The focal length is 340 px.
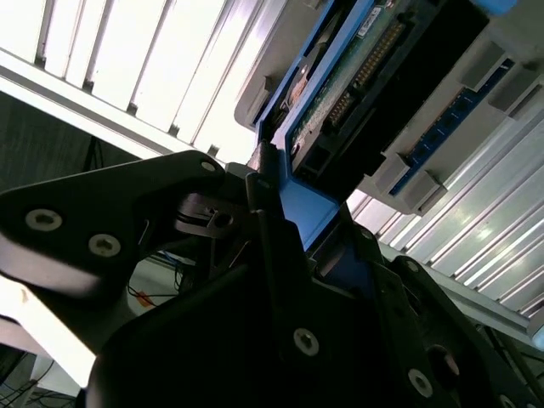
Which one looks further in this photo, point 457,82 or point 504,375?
point 457,82

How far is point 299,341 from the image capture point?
2.51 inches

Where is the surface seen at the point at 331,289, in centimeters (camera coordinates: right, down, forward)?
(1.6, 2.3, 8.9)

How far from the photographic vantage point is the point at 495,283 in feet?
1.323

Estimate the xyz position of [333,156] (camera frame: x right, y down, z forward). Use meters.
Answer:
(0.022, -0.016, 0.121)

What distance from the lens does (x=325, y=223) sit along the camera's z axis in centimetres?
13.0

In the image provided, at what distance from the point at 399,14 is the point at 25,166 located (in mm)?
1470

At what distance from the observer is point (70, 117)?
29.9 centimetres

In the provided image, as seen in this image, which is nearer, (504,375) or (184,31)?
(504,375)

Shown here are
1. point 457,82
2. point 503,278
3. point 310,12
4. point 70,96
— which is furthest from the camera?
point 503,278

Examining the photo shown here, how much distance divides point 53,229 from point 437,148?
283 millimetres

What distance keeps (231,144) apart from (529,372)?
1.728 m

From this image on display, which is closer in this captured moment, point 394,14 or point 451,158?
point 394,14

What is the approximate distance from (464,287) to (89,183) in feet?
1.460

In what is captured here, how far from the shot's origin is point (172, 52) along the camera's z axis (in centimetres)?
27.0

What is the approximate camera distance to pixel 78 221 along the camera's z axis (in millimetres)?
70

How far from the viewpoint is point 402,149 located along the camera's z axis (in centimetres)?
30.2

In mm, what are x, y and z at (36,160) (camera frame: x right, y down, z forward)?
(-849, -152, 1208)

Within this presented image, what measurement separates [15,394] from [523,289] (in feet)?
7.605

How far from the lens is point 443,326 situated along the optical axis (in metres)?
0.100

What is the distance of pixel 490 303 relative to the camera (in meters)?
0.421

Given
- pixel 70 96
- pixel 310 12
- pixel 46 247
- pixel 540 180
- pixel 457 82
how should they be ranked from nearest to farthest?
pixel 46 247, pixel 310 12, pixel 457 82, pixel 70 96, pixel 540 180

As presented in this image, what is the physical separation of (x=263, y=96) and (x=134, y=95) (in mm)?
116
